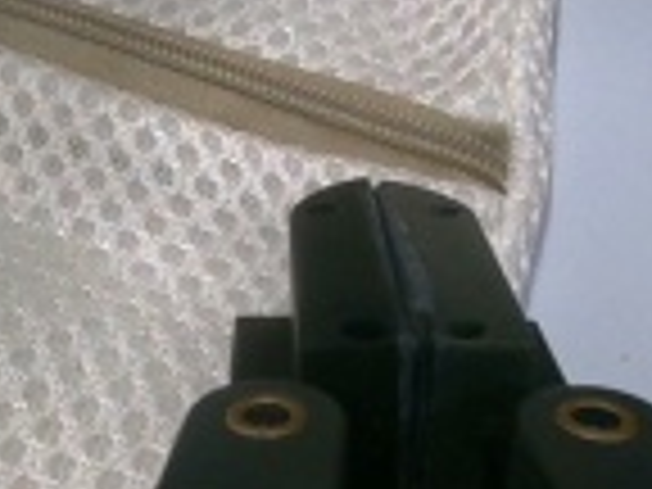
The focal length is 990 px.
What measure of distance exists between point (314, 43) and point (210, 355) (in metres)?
0.049

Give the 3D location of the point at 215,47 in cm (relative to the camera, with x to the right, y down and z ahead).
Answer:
(-1.4, -2.4, 12.1)

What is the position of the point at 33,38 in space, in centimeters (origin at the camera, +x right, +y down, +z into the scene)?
(-3.6, -2.5, 12.1)

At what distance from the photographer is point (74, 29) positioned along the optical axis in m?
0.122

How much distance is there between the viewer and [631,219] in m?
0.123

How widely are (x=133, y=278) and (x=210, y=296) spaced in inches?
0.49

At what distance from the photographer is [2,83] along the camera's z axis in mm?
114

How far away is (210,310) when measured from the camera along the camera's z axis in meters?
0.096

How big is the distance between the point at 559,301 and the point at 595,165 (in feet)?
0.069

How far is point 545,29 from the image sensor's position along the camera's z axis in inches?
5.12

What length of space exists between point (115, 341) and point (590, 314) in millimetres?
55

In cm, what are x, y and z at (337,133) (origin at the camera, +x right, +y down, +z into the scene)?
(0.1, -1.3, 11.5)

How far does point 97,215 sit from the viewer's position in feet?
0.358

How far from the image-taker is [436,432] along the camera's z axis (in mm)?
78

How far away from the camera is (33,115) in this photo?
0.113 meters

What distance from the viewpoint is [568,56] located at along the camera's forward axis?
136 mm

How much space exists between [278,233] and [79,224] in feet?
0.079

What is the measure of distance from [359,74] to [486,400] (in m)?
0.055
